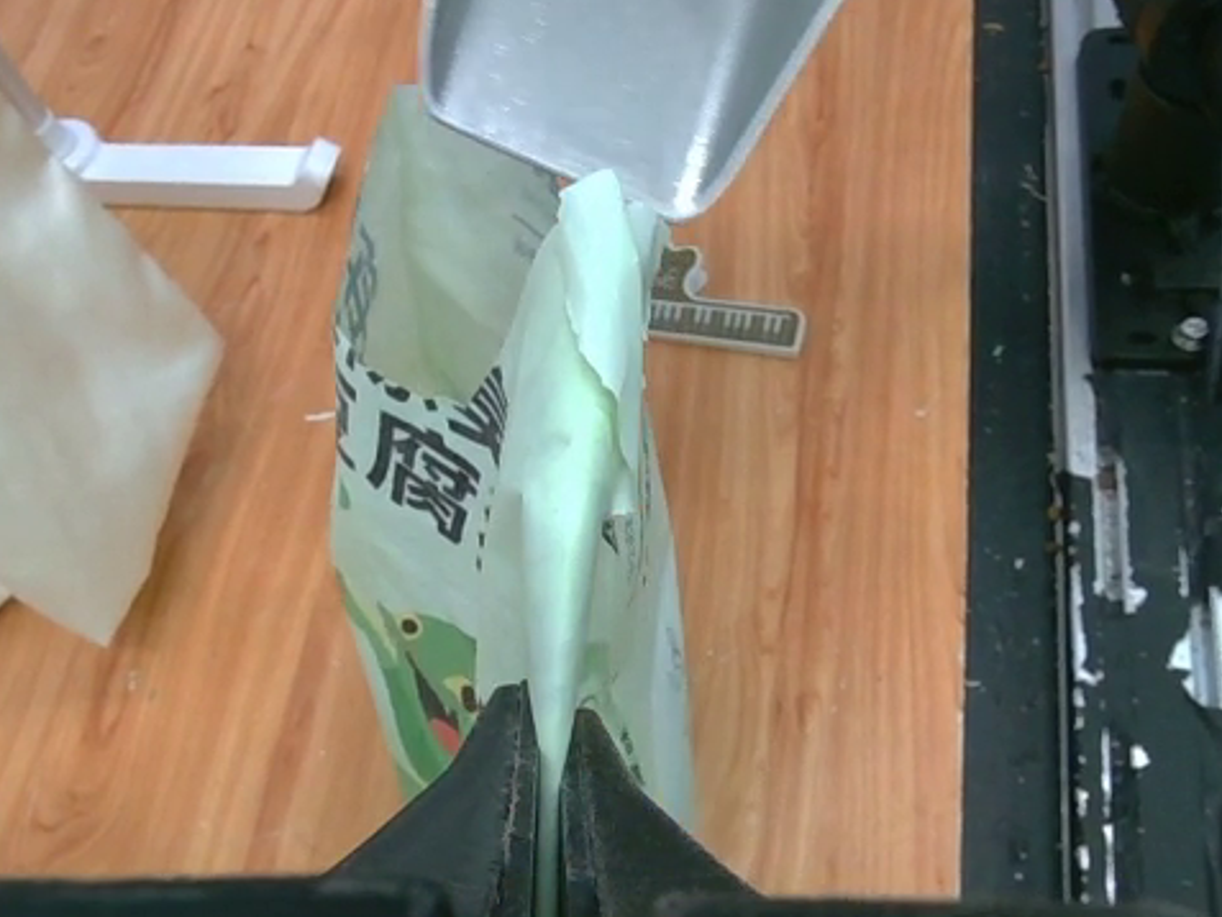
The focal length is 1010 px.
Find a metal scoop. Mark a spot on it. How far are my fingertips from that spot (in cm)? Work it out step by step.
Where the fingertips would meet: pixel (551, 720), depth ≈ 14.9 cm
Metal scoop: pixel (651, 75), depth ≈ 17.0 cm
Ahead = object depth - fingertip depth = 17.0 - 14.9 = 2.1 cm
Right of the fingertips ≈ 1.7 cm
Down from the fingertips ≈ -10.8 cm
Total distance = √(ahead² + right² + down²) = √(2.1² + 1.7² + (-10.8)²) = 11.1 cm
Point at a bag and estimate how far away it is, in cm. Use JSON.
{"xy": [503, 554], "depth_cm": 14.4}
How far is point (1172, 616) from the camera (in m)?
0.373
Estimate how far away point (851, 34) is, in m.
0.533
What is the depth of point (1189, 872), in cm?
33.6
